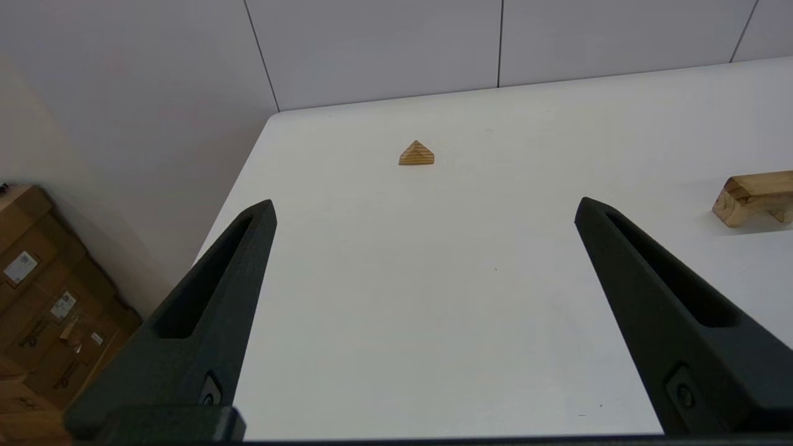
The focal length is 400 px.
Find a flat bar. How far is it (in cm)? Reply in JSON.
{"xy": [762, 183], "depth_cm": 37.4}
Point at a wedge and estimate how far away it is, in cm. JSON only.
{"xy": [417, 153], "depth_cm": 54.4}
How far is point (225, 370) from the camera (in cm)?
8.1
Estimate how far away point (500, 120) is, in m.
0.612
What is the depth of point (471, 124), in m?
0.610
